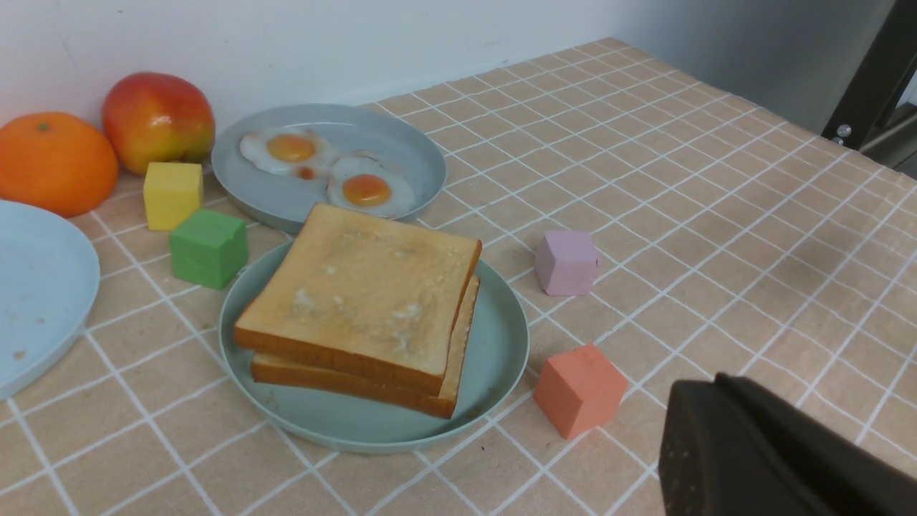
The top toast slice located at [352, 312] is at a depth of 36.8 cm.
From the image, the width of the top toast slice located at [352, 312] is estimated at 11.0 cm.
